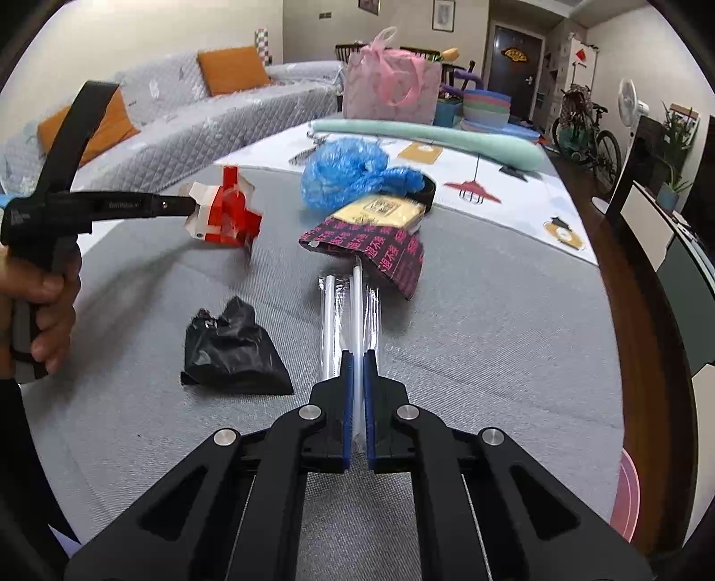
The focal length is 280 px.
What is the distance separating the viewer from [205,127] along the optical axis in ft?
2.586

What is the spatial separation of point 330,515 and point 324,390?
7.1cm

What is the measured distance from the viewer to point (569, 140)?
6.887 feet

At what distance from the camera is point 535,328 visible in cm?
17.5

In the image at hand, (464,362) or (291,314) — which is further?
(291,314)

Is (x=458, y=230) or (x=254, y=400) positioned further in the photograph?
(x=458, y=230)

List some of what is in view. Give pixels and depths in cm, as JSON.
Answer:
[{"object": "carton", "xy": [228, 215], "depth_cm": 20.2}, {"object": "crumpled blue plastic bag", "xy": [349, 172], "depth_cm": 23.5}, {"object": "green foam roll", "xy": [429, 136], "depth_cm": 44.7}, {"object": "crumpled black bag", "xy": [233, 353], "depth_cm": 13.3}, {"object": "pink gift bag", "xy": [391, 87], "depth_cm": 42.7}, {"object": "yellow packet", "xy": [380, 210], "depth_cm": 21.8}]

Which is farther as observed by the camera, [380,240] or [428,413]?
[380,240]

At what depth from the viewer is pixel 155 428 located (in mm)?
116

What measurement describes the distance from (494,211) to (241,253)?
0.279 m

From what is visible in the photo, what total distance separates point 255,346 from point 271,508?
4.11 inches

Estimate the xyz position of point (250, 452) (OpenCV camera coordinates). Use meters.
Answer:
(-0.032, 0.047, 0.067)

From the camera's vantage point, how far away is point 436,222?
0.263 meters

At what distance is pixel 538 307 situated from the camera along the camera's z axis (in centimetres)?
19.0

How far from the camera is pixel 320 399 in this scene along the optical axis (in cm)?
8.9

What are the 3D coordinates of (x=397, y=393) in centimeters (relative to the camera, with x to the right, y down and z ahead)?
(1.4, 3.5, 9.2)

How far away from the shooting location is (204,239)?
225 millimetres

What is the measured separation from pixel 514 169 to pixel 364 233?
1.373ft
